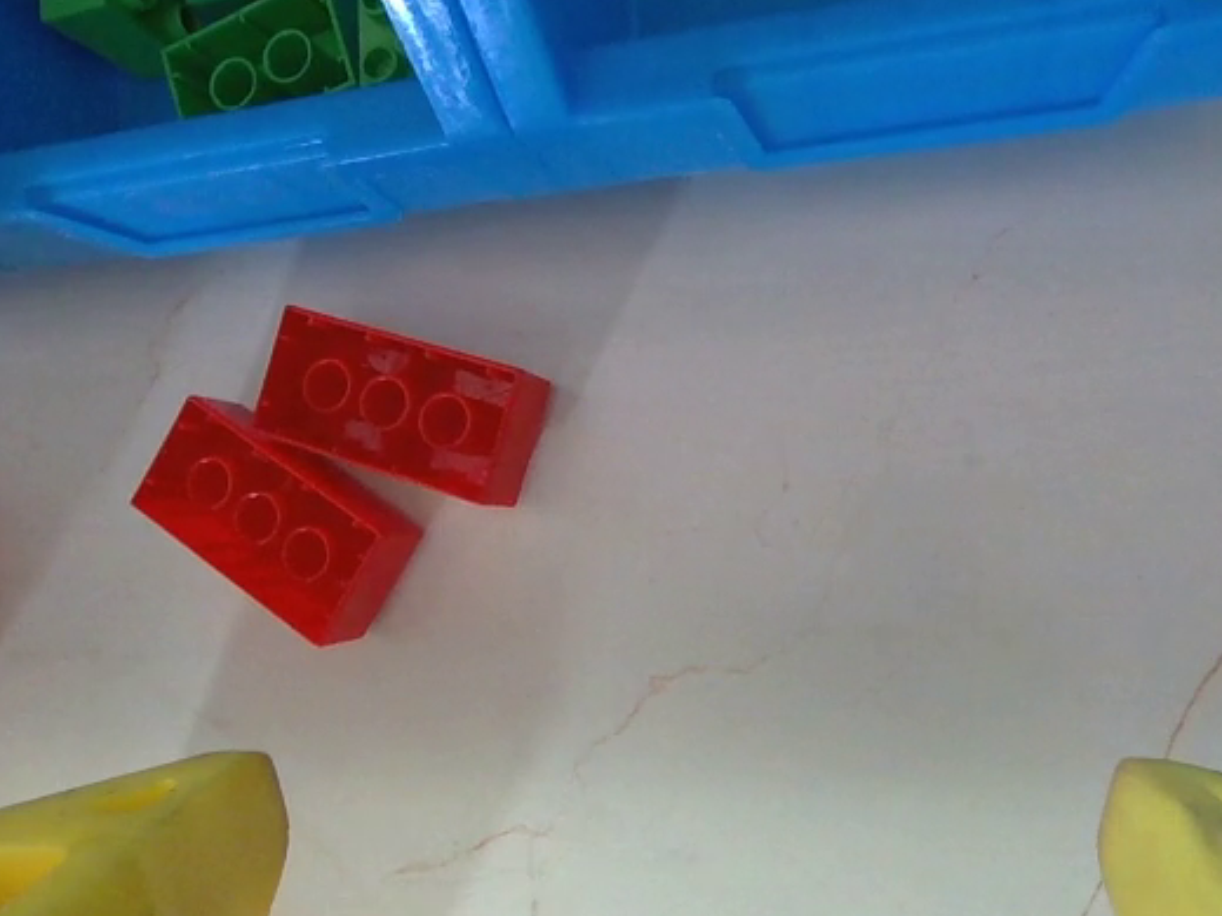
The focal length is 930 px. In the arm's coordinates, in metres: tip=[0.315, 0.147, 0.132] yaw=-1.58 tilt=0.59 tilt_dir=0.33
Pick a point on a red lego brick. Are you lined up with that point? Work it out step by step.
Red lego brick: pixel (417, 412)
Going straight down, the gripper lands at: (807, 664)
Error right in the image ≈ -0.087 m
Error up in the image ≈ 0.057 m
Image right, in the arm's axes = (cos(yaw), sin(yaw)) = (cos(-1.58), sin(-1.58)) = (-0.009, -1.000)
Image up, in the arm's axes = (-sin(yaw), cos(yaw)) = (1.000, -0.009)
Move = error right · image right + error up · image up = -0.087 · (-0.009, -1.000) + 0.057 · (1.000, -0.009) = (0.058, 0.086) m
Target = tip + move = (0.315, 0.147) + (0.058, 0.086) = (0.373, 0.233) m
Length of the move = √(0.058² + 0.086²) = 0.104 m
Lined up (within 0.02 m)? 0.104 ≥ 0.02, so no
